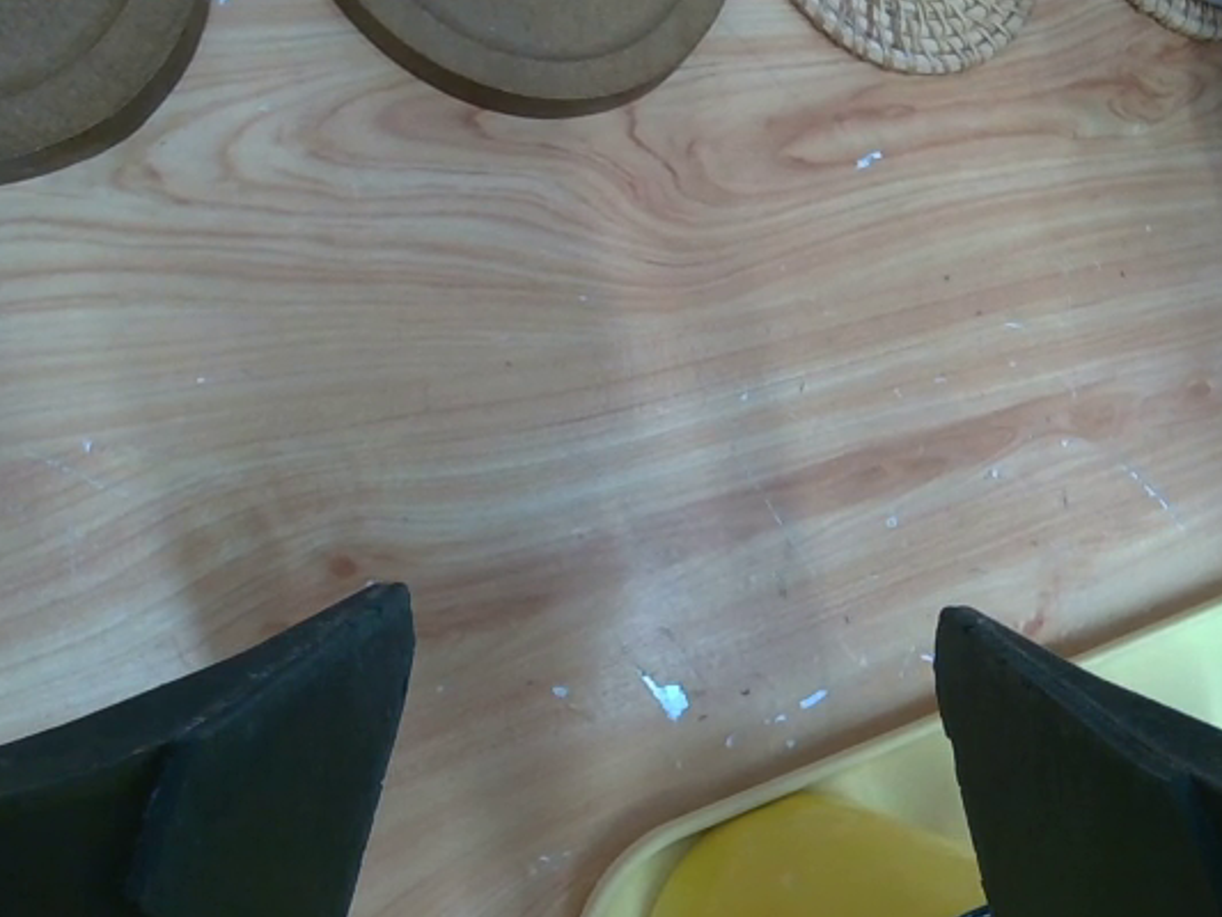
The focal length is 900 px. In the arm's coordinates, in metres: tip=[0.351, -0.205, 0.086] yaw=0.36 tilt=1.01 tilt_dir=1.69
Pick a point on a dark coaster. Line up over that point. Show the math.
Dark coaster: at (514, 28)
Spot straight below the gripper: (565, 607)
Offset right in the image ~ -0.021 m
Offset up in the image ~ 0.134 m
Image right, in the arm's axes = (cos(yaw), sin(yaw)) = (cos(0.36), sin(0.36)) = (0.936, 0.352)
Image up, in the arm's axes = (-sin(yaw), cos(yaw)) = (-0.352, 0.936)
Move = offset right * image right + offset up * image up = -0.021 * (0.936, 0.352) + 0.134 * (-0.352, 0.936) = (-0.067, 0.118) m
Target = tip + move = (0.351, -0.205) + (-0.067, 0.118) = (0.284, -0.087) m
Length of the move = sqrt((-0.067)**2 + 0.118**2) = 0.136 m
Lined up to begin with (within 0.02 m)? 0.136 >= 0.02, so no
